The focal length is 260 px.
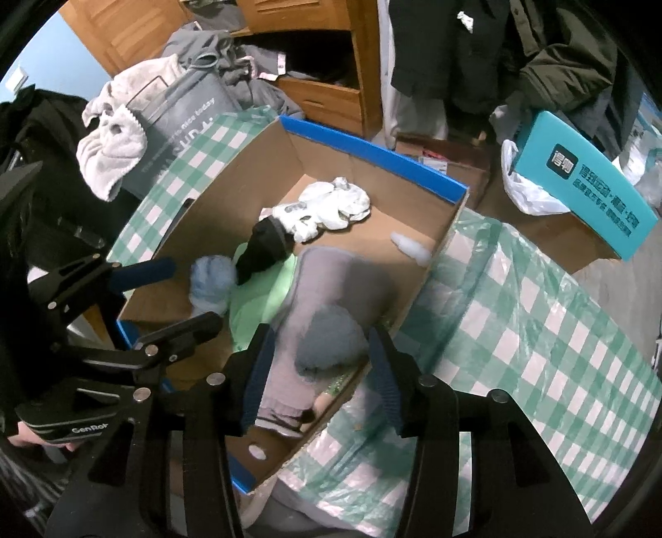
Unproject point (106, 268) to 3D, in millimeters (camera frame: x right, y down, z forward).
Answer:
(-155, 0, 137)

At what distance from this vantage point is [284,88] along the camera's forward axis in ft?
2.447

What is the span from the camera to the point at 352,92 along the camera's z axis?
0.614 metres

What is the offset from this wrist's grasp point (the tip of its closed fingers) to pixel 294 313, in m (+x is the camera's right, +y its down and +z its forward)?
(-0.028, 0.010, 0.128)

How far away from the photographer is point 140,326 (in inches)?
9.58

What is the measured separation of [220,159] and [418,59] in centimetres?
41.5

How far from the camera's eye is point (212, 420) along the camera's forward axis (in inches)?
2.35

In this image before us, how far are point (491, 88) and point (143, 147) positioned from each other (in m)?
0.658

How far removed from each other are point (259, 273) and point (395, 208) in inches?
7.06

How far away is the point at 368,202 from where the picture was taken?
0.287 metres

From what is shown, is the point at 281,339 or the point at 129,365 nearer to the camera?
the point at 129,365

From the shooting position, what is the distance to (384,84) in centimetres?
49.8

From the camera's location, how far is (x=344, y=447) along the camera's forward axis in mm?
219

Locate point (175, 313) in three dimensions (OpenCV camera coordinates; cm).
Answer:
(-18.6, 5.8, 28.7)

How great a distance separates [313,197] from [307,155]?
0.063 meters

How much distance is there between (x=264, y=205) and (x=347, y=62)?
96.8 centimetres

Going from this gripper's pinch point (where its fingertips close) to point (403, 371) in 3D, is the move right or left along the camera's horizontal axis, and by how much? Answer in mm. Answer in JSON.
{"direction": "right", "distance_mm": 29}

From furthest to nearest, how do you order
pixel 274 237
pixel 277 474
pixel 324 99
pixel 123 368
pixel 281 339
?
1. pixel 324 99
2. pixel 274 237
3. pixel 281 339
4. pixel 277 474
5. pixel 123 368

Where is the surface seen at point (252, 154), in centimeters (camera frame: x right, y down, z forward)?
(-7.8, -12.9, 26.3)

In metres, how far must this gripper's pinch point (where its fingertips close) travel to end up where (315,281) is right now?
0.147

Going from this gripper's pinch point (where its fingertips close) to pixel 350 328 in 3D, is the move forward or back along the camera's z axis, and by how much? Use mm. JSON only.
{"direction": "forward", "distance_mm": 50}

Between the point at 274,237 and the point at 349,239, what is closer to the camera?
the point at 274,237

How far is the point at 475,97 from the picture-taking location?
0.331m

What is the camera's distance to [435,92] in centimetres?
36.7

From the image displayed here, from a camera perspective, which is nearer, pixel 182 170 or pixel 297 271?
pixel 297 271

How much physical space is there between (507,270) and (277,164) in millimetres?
308

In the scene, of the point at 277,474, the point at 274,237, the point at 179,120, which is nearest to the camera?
the point at 277,474
